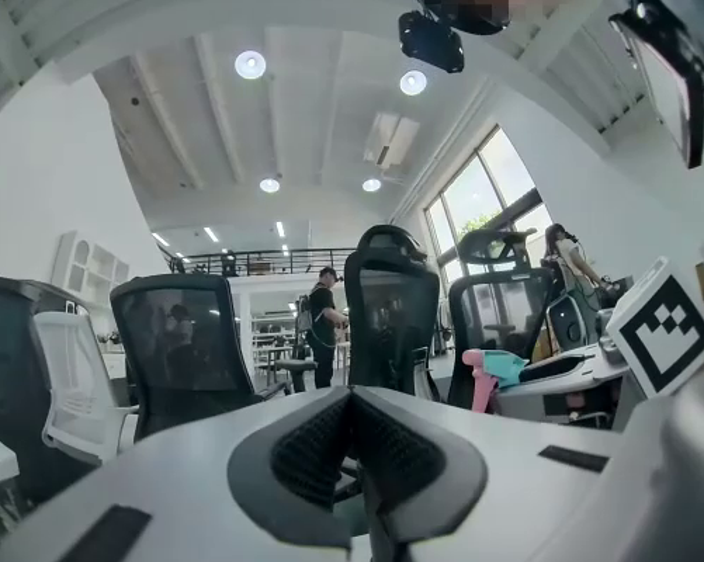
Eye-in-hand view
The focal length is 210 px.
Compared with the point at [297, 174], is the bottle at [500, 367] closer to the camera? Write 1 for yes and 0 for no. 1
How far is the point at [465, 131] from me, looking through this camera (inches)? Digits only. 136.9
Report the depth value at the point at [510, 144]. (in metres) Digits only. 3.010
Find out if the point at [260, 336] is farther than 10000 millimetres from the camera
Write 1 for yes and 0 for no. 0
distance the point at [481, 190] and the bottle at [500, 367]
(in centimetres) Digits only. 509.8
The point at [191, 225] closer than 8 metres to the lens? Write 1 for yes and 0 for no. 1
